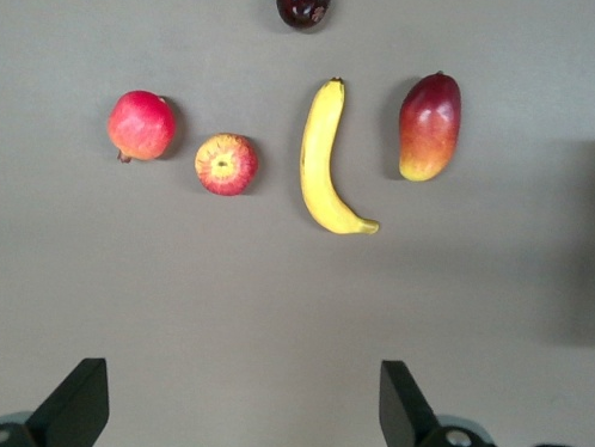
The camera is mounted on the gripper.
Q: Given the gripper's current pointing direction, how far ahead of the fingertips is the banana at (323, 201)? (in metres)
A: 0.395
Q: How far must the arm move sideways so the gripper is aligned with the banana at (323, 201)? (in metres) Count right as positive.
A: +0.070
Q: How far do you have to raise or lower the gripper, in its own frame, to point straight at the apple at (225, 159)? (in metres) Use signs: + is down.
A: -0.087
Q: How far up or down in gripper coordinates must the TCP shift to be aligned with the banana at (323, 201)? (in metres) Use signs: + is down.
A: -0.038
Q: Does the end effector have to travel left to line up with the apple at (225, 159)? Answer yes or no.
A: yes
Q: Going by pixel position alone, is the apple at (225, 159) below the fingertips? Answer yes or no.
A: no
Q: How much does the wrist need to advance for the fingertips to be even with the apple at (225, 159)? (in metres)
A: 0.371
